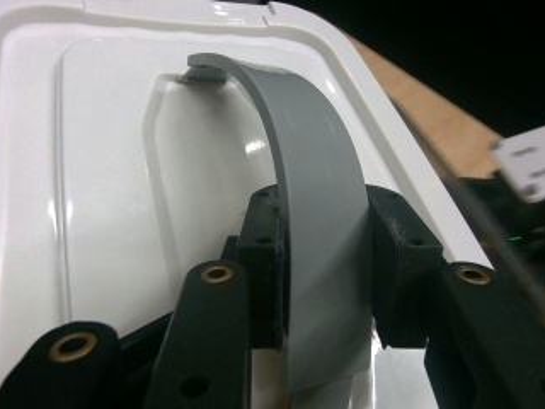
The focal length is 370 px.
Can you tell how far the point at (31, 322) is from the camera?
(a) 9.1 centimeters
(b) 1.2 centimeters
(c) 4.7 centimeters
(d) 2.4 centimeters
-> a
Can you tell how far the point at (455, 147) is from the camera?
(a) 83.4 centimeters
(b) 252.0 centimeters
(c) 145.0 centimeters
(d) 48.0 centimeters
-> d
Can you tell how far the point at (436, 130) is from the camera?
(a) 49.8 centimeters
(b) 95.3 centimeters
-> a
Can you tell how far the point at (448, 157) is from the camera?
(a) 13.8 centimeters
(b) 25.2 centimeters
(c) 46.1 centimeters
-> c
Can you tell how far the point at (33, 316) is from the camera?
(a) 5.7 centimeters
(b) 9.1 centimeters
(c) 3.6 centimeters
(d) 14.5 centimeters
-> b
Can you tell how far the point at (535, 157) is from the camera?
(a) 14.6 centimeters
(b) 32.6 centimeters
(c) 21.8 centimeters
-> c
